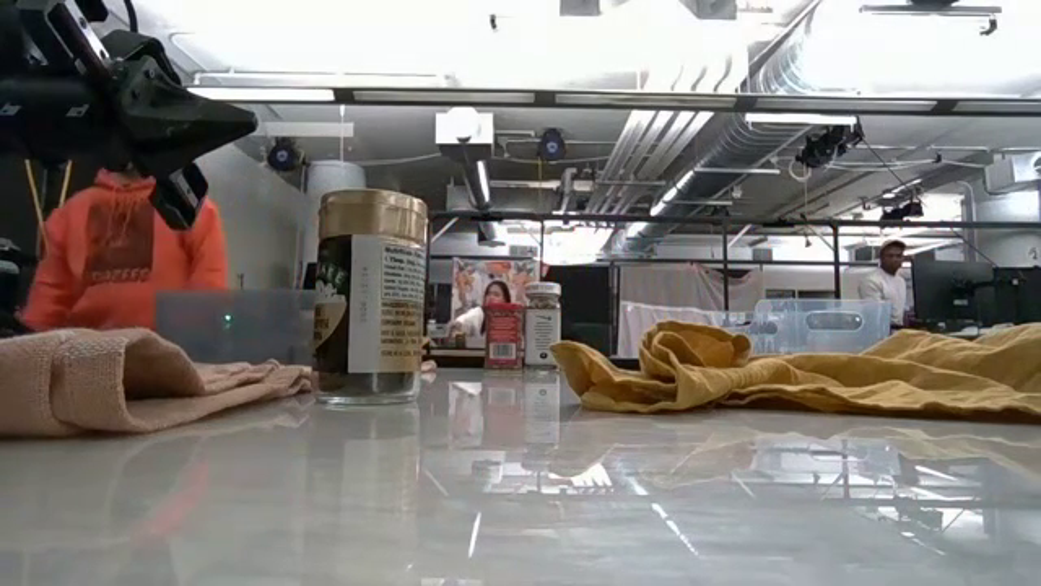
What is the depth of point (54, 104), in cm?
35.0
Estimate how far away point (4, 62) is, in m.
0.37
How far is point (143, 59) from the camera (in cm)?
36.3
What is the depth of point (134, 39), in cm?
39.7
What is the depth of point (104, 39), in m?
0.39
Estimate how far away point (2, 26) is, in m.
0.36
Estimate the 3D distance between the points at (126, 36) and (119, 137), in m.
0.09
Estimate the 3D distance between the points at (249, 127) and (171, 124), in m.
0.05
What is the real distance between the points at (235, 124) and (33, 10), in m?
0.11
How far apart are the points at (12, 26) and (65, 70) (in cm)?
11.0
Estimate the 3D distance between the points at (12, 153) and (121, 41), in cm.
11.0
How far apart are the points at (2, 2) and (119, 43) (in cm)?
6.7
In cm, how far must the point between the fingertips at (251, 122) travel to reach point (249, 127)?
0.5
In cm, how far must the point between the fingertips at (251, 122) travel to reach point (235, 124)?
1.2
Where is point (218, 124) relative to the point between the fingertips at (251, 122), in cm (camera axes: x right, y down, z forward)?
-1.6, 0.5, -1.3
